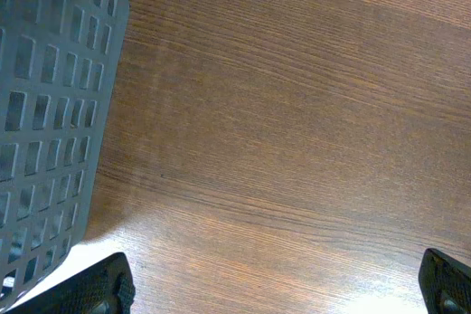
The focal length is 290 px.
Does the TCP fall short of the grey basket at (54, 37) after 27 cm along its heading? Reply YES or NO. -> NO
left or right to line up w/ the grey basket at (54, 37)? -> Left
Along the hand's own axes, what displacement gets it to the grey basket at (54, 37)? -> Left: 17.0 cm, up: 6.1 cm, forward: 16.9 cm
